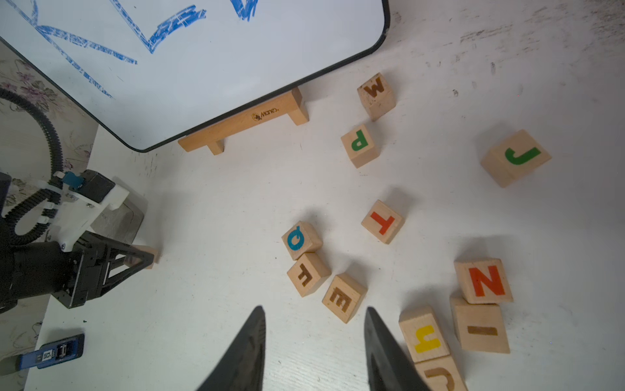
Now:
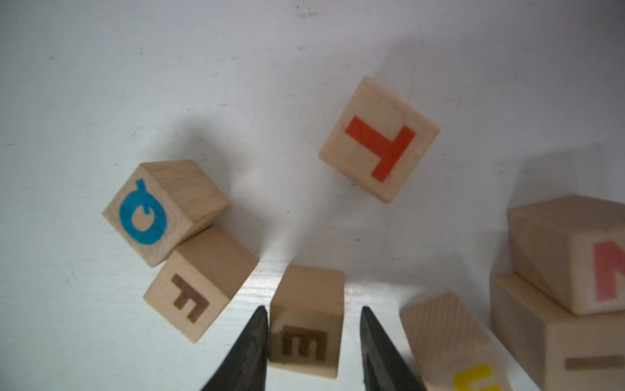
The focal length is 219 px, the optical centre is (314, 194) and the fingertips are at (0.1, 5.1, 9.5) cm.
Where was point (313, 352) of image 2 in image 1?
[342, 305]
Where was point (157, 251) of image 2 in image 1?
[297, 253]
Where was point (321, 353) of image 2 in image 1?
[345, 307]
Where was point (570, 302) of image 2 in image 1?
[466, 297]
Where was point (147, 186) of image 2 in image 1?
[300, 228]
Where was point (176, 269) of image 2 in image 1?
[302, 261]
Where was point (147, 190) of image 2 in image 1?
[299, 230]
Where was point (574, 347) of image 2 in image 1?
[470, 320]
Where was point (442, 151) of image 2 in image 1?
[418, 230]
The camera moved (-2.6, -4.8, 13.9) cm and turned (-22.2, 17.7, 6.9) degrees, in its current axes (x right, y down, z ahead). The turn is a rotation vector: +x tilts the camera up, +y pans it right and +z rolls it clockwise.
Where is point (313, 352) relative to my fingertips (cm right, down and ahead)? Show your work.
In image 1: (342, 305)
Lens distortion: small
Without the rotation = (342, 305) rotated by (22.2, -17.7, -6.9) degrees = (281, 212)
Shift in y = 212 - 352 = -140 px
Pixels from centre = 212 - 194 = 18 px
Depth = (focal length * move down - pixels from centre * move ahead) / shift = (219 * (-4.8) - 18 * 13.9) / (-140) = (-1051.2 - 250.2) / (-140) = -1301.4 / (-140) = 9.3 cm
Right of the camera: about 0.0 cm
Down from the camera: about 6.2 cm
Offset = (right, down, depth) - fingertips = (0.0, 6.2, 9.3) - (0.1, 5.1, 9.5) = (-0.1, 1.1, -0.2) cm
Is that point where the fingertips would close? yes
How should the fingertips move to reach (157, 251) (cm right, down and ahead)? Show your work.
In image 1: (297, 253)
Lens distortion: small
Without the rotation = (297, 253) rotated by (22.2, -17.7, -6.9) degrees = (228, 173)
Shift in y = 173 - 251 = -78 px
Pixels from centre = 173 - 194 = -21 px
Depth = (focal length * move down - pixels from centre * move ahead) / shift = (219 * (-4.8) - (-21) * 13.9) / (-78) = (-1051.2 - (-291.9)) / (-78) = -759.3 / (-78) = 9.7 cm
Right of the camera: about -7.0 cm
Down from the camera: about 2.3 cm
Offset = (right, down, depth) - fingertips = (-7.0, 2.3, 9.7) - (0.1, 5.1, 9.5) = (-7.1, -2.8, 0.2) cm
Is that point where the fingertips would close? no
